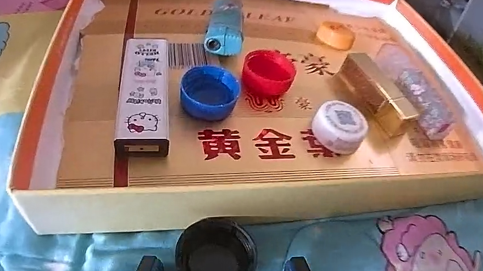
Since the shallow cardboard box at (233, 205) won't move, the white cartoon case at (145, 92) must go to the right in the image to meet it.
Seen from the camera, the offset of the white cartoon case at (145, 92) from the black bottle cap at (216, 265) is 0.04 meters to the left, 0.07 meters up and 0.04 meters forward.
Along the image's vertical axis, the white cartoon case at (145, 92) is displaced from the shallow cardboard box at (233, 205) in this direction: up.
